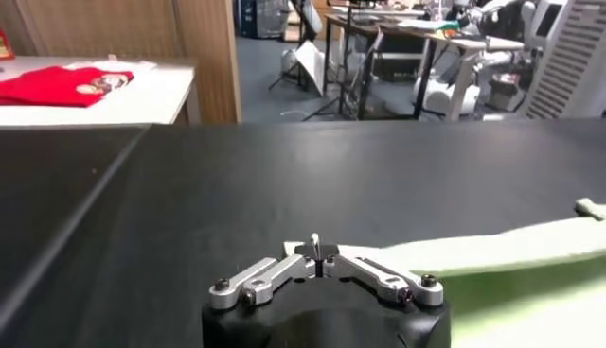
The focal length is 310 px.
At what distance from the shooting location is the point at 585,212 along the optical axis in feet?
1.326

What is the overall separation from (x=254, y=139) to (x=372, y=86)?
3223 millimetres

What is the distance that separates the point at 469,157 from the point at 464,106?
257.1 centimetres

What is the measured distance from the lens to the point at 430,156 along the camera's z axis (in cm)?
52.0

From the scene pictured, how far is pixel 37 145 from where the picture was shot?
50.2 centimetres

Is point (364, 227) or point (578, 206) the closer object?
point (364, 227)

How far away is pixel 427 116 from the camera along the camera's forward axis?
2794 mm

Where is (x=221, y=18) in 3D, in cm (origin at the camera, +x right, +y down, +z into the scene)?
(-23.6, -44.7, 88.3)

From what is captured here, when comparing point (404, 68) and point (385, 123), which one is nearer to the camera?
point (385, 123)

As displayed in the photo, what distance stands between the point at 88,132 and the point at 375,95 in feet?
9.926

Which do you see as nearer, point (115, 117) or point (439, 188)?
point (439, 188)

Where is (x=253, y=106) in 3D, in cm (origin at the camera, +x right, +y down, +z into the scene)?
(-47.2, -64.3, 291.6)

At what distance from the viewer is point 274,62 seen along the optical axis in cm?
431.3

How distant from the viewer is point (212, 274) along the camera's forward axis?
0.301 metres

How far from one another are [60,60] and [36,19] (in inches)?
8.72

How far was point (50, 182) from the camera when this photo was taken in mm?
419

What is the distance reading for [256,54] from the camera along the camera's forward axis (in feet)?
15.489
